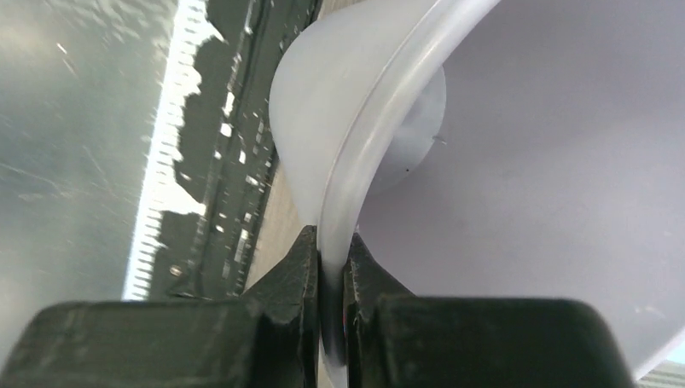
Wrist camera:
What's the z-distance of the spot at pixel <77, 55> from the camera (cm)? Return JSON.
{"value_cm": 37.2}

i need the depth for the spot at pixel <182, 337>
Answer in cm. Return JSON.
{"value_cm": 3.2}

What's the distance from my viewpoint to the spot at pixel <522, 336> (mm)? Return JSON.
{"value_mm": 32}

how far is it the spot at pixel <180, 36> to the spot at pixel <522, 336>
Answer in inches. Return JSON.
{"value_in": 16.8}

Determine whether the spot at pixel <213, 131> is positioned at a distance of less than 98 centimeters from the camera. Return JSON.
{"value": true}

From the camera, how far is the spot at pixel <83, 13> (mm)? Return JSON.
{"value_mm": 364}

